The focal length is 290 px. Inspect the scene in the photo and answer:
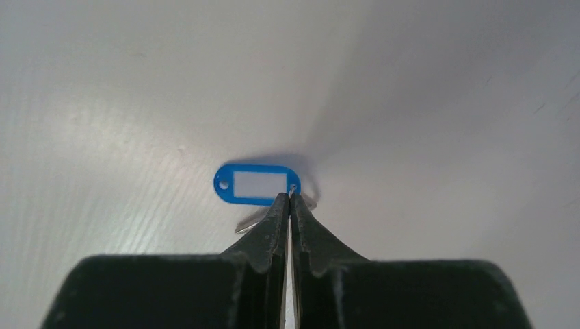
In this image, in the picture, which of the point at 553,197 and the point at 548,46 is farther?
the point at 553,197

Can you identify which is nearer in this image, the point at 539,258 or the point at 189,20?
the point at 189,20

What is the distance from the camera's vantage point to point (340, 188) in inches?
6.82

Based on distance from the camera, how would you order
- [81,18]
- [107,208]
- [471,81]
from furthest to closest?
1. [107,208]
2. [471,81]
3. [81,18]

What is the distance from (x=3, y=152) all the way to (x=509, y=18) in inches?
10.22

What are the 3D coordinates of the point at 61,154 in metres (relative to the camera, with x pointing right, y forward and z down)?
(-0.123, 0.155, -0.006)

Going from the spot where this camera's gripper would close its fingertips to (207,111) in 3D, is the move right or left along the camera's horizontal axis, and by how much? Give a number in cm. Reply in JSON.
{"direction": "left", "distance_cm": 4.1}

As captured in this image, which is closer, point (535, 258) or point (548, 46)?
point (548, 46)

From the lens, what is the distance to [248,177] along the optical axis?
0.166 meters

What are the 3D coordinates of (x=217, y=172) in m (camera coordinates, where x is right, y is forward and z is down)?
(-0.042, 0.164, 0.004)

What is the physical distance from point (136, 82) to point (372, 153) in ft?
0.412

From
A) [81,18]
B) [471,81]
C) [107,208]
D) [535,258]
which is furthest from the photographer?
[535,258]

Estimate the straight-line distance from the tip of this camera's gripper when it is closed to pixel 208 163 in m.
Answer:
0.049

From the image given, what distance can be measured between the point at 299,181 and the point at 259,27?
8.2 cm

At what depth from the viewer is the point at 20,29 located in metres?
0.127

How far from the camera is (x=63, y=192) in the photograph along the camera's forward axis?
0.166m

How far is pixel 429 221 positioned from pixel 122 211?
0.624 ft

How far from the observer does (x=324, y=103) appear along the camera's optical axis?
14.9cm

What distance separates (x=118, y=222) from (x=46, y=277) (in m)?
0.076

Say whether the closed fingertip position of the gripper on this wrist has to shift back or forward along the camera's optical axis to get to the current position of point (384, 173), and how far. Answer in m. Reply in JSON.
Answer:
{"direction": "forward", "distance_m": 0.020}

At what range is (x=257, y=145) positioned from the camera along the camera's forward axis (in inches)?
6.22

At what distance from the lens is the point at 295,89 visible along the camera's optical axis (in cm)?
14.5

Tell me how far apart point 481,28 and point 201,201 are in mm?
169

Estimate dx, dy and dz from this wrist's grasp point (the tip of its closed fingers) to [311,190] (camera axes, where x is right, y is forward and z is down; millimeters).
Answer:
(13, 23, -2)

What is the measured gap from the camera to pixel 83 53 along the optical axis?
0.435ft

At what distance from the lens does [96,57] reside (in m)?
0.133

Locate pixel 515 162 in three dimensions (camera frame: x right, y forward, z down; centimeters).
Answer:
(13.0, 17.0, -0.2)
